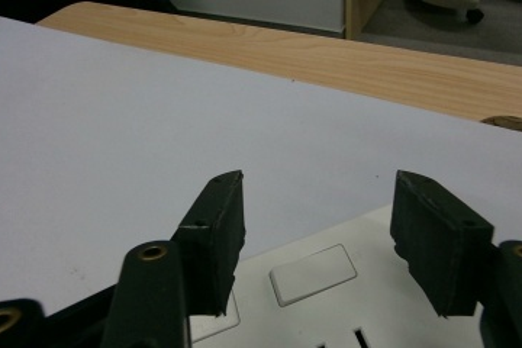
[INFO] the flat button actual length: 0.029 m
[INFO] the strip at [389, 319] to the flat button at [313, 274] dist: 0.028 m
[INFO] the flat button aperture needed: 0.013 m
